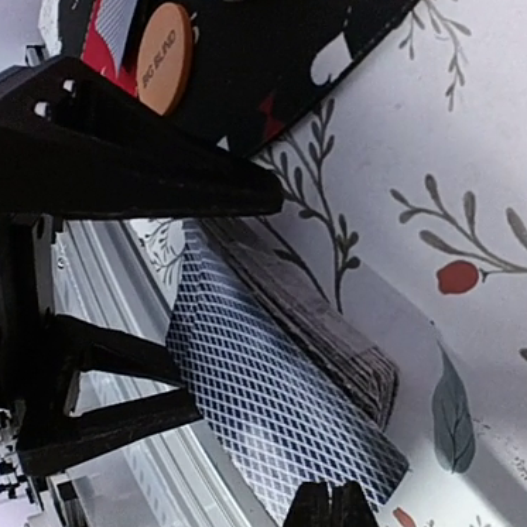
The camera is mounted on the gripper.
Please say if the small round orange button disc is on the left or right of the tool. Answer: left
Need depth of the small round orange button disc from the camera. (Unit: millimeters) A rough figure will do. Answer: 173
